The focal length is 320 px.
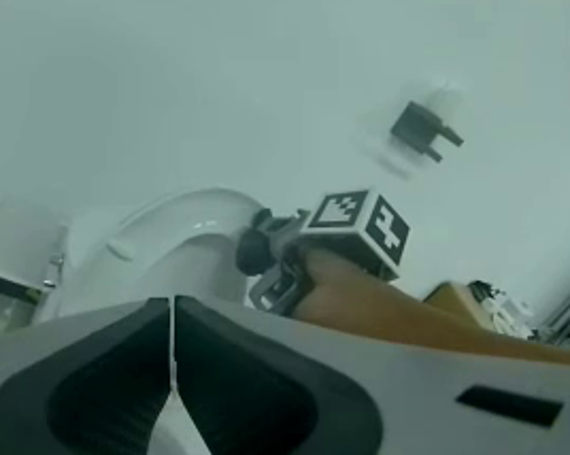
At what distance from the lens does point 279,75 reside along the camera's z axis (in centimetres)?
66.7

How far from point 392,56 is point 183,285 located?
2.301 feet

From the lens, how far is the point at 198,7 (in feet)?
1.670

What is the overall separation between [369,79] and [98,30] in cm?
63.3

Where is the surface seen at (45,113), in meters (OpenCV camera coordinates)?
(-0.494, -0.225, 0.516)

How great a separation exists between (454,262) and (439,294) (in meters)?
0.168

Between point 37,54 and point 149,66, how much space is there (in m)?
0.241

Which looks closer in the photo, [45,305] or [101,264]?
[101,264]

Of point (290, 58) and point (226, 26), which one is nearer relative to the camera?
point (226, 26)

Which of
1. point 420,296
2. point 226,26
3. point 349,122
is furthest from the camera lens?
point 420,296

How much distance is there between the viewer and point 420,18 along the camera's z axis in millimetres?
705

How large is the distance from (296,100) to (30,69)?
1.964 feet

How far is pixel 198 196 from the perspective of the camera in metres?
0.453

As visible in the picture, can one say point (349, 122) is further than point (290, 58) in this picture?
Yes

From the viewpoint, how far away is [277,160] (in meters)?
0.810

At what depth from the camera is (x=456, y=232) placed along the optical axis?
4.425 ft

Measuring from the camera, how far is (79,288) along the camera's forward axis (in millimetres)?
427

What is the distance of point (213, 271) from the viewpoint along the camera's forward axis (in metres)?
0.539

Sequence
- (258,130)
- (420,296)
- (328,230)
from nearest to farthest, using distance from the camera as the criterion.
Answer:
(328,230) → (258,130) → (420,296)

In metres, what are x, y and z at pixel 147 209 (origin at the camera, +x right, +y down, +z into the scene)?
(-0.186, -0.020, 0.419)

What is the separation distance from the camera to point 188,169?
73.4 cm

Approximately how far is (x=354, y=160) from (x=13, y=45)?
0.879 m

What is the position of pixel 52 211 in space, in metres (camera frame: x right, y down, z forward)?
(-0.576, -0.013, 0.675)
